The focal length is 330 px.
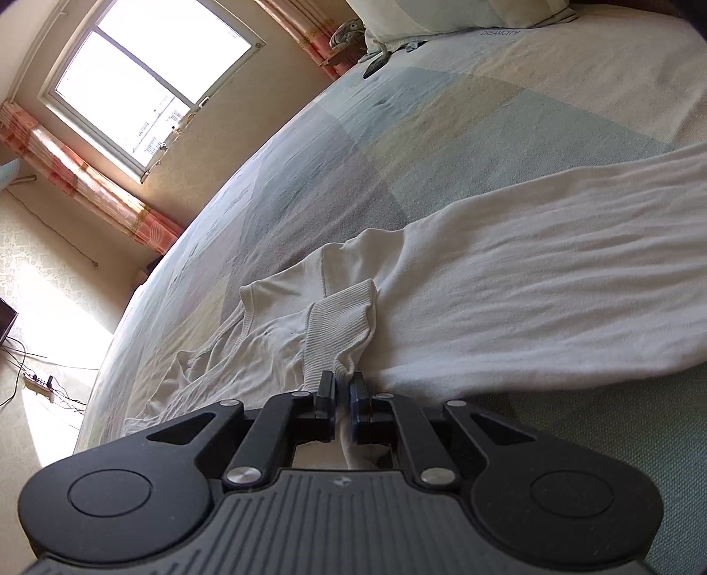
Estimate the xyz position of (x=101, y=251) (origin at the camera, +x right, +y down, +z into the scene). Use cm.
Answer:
(-202.9, -44.0, 220.0)

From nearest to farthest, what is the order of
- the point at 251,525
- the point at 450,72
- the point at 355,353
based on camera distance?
the point at 251,525 < the point at 355,353 < the point at 450,72

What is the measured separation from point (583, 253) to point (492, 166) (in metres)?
0.124

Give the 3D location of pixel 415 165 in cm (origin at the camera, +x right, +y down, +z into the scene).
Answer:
(6.6, -12.6, 27.7)

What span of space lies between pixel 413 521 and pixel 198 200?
8.708 feet

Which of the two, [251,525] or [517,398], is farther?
[517,398]

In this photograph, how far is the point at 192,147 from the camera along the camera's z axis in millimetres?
2041

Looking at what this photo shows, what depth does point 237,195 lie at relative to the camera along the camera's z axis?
2.731 feet

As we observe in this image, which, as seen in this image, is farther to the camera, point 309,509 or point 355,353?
point 355,353

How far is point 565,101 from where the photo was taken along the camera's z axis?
184 millimetres

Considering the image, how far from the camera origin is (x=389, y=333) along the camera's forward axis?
0.534 ft

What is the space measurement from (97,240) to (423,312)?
2.980 m

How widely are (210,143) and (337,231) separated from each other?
7.456ft

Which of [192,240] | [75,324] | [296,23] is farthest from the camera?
[75,324]

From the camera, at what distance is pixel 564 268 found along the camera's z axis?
115mm

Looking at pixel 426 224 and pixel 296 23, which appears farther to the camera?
pixel 296 23

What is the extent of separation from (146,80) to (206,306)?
2.441m

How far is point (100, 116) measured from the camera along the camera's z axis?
5.781 feet

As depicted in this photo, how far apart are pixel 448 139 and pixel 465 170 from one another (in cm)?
6.4

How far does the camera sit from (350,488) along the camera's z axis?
0.179 ft

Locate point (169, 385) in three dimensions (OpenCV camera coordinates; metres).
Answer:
(-0.229, 0.107, 0.382)

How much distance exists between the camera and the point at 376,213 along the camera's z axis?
0.274 m

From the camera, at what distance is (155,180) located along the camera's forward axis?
2.129m
